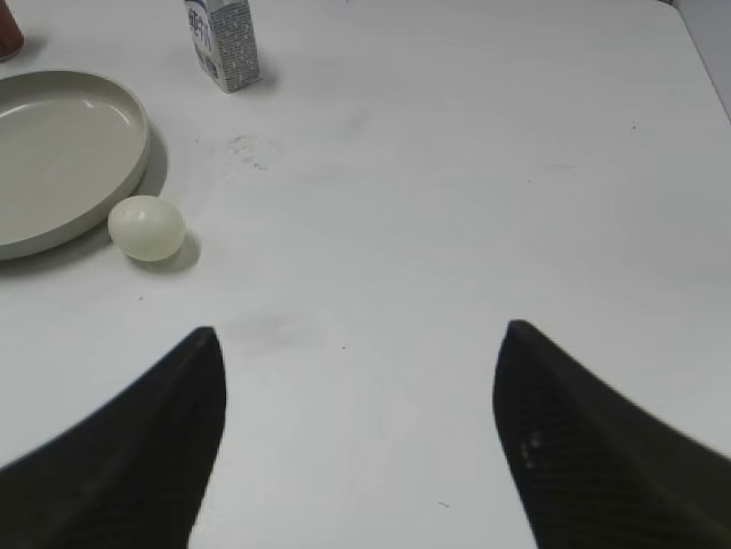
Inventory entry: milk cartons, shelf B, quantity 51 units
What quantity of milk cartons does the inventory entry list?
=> The entry lists 51 units.
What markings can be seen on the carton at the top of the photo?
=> It has printed writing, with large dark characters on one side and small text on another.
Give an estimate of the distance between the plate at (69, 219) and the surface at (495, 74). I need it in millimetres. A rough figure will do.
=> 385
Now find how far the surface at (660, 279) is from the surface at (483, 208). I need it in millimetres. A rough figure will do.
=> 131
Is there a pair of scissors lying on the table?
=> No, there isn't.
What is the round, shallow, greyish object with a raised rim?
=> It looks like a plate or shallow tray.
